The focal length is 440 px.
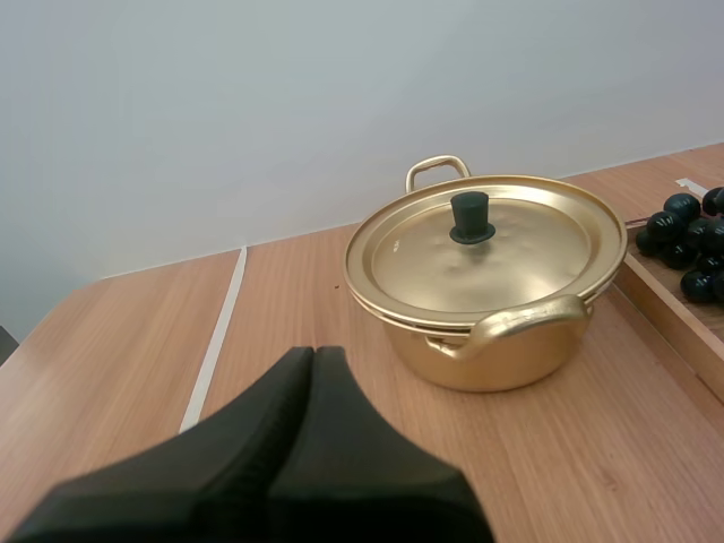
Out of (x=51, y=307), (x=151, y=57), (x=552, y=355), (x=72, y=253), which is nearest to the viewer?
(x=552, y=355)

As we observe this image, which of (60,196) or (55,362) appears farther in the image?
(60,196)

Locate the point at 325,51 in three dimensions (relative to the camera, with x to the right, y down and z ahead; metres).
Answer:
(-0.041, -0.201, 0.401)

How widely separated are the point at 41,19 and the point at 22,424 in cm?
33.8

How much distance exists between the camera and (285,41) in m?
0.40

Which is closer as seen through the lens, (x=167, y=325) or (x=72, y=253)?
(x=167, y=325)

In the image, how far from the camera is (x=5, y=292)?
528 millimetres

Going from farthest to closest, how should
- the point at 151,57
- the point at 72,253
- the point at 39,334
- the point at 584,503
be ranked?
1. the point at 72,253
2. the point at 39,334
3. the point at 151,57
4. the point at 584,503

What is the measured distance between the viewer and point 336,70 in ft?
1.35

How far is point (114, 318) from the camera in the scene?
442 millimetres

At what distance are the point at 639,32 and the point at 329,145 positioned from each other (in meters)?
0.31

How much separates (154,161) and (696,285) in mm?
476

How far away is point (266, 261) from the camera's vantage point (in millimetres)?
474

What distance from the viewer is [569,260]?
0.802 ft

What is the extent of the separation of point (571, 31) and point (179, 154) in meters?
0.40

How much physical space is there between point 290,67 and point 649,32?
0.34m

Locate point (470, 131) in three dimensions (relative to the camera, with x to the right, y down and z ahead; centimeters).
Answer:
(10.2, -14.2, 44.9)

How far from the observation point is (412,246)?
289 mm

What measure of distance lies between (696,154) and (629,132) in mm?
79

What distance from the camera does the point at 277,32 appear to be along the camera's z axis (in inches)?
15.36

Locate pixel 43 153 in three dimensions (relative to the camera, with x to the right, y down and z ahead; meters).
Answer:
(-0.330, -0.118, 0.439)

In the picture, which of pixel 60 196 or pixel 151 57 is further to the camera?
pixel 60 196

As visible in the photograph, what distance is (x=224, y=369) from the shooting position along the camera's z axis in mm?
341
